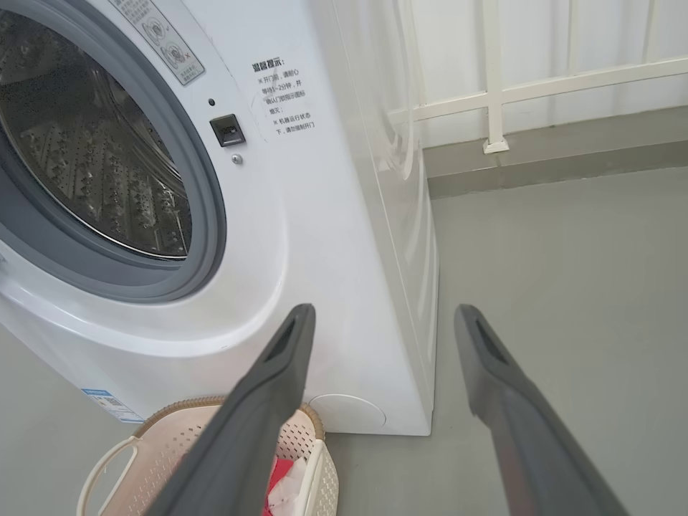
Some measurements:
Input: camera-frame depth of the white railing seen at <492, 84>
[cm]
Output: around 110.9 centimetres
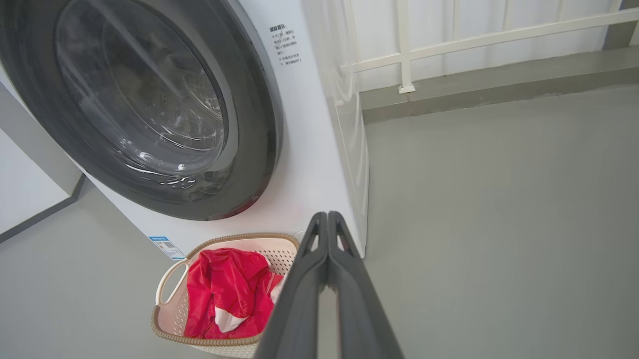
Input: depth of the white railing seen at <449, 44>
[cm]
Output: around 111.9 centimetres
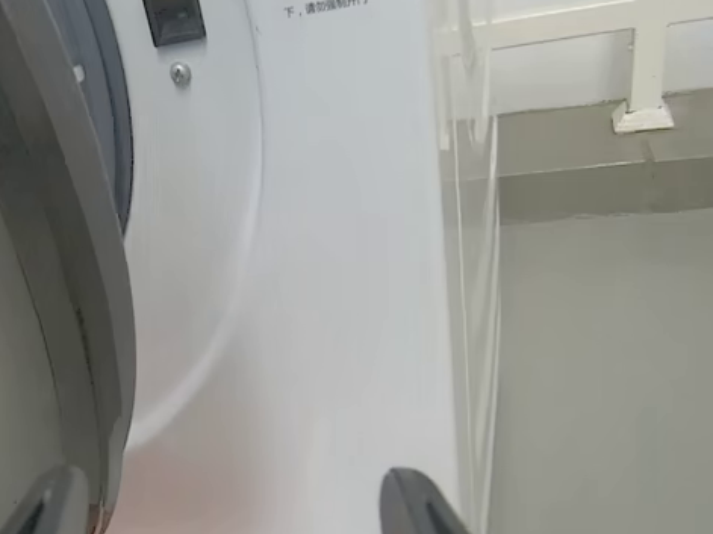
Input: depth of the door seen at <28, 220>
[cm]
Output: around 20.1 centimetres
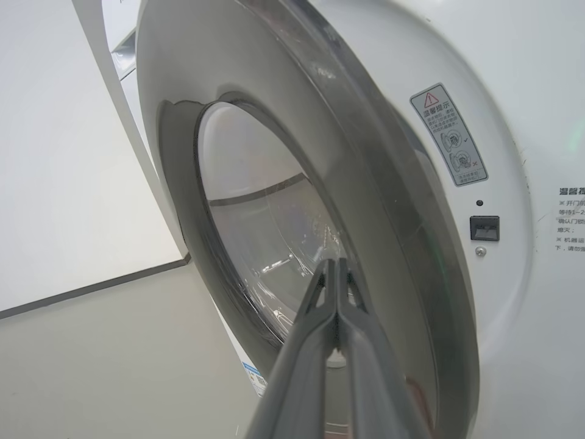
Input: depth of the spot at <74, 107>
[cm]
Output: around 152.2 centimetres
